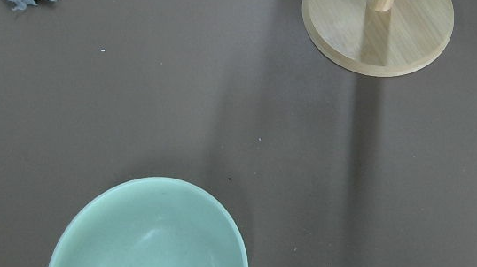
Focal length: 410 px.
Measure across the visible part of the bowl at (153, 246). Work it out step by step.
Physical span ≈ 12.6 cm
Edges: (57, 244), (243, 244)
Span in the image = 243 - 57 = 186 px
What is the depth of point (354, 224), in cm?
33.6
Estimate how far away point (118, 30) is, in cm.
41.6
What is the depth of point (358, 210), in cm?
34.0
